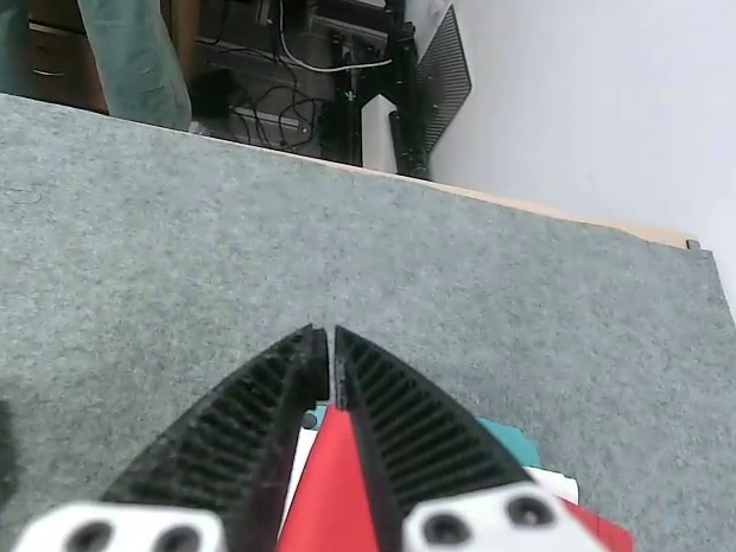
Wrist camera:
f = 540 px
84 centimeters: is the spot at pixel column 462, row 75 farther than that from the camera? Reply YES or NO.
YES
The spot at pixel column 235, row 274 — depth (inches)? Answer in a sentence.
The distance between the lens and the spot at pixel column 235, row 274 is 14.2 inches.
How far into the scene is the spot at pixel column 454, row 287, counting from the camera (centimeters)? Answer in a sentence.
Measured from the camera, the spot at pixel column 454, row 287 is 40.7 centimeters away.
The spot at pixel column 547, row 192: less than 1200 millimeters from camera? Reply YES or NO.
YES
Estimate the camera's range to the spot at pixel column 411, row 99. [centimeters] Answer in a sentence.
The distance between the lens and the spot at pixel column 411, row 99 is 128.0 centimeters.
